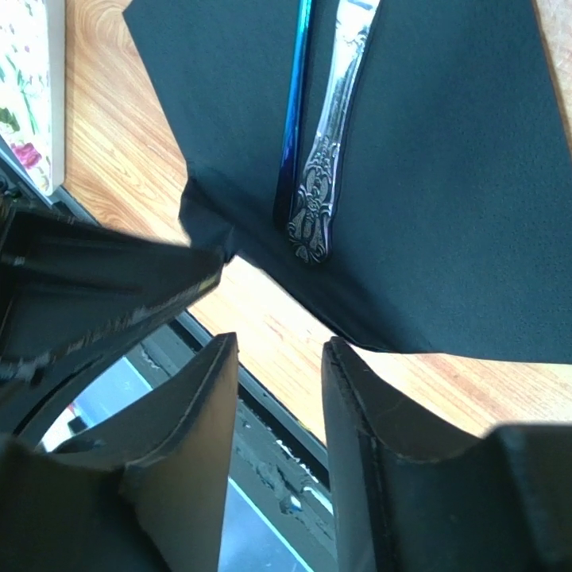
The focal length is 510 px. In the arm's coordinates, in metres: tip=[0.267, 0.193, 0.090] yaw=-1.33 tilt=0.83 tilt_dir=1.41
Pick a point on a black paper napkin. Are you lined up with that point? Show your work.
Black paper napkin: pixel (461, 275)
Going straight down, the gripper lands at: (425, 245)
Gap right in the picture ≈ 0.016 m
Gap up in the picture ≈ -0.006 m
Picture right, in the arm's axes = (cos(yaw), sin(yaw)) = (cos(-1.33), sin(-1.33)) = (0.238, -0.971)
Picture up, in the arm's axes = (-sin(yaw), cos(yaw)) = (0.971, 0.238)
Move = gap right × picture right + gap up × picture up = 0.016 × (0.238, -0.971) + (-0.006) × (0.971, 0.238) = (-0.002, -0.017) m
Target = tip + move = (0.267, 0.193) + (-0.002, -0.017) = (0.265, 0.176) m
Length of the move = √((-0.002)² + (-0.017)²) = 0.017 m
Lined up (within 0.02 m)? 0.017 < 0.02, so yes
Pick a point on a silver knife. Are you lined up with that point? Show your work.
Silver knife: pixel (312, 211)
Going straight down, the gripper lands at: (425, 245)
Gap right in the picture ≈ -0.056 m
Gap up in the picture ≈ -0.004 m
Picture right, in the arm's axes = (cos(yaw), sin(yaw)) = (cos(-1.33), sin(-1.33)) = (0.238, -0.971)
Picture up, in the arm's axes = (-sin(yaw), cos(yaw)) = (0.971, 0.238)
Move = gap right × picture right + gap up × picture up = -0.056 × (0.238, -0.971) + (-0.004) × (0.971, 0.238) = (-0.017, 0.053) m
Target = tip + move = (0.267, 0.193) + (-0.017, 0.053) = (0.250, 0.246) m
Length of the move = √((-0.017)² + 0.053²) = 0.056 m
Lined up (within 0.02 m)? 0.056 ≥ 0.02, so no
